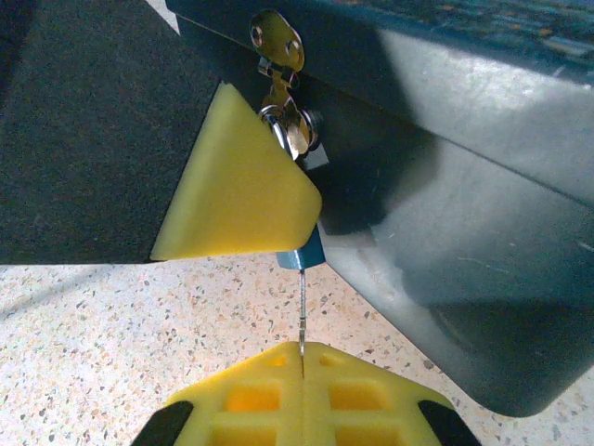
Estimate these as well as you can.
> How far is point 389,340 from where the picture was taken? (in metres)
0.148 m
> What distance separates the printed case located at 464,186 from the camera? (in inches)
2.6 in
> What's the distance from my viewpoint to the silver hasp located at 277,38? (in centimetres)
7.9 cm
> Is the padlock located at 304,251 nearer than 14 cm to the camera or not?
yes
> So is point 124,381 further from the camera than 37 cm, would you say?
no
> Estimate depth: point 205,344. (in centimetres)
17.5 cm
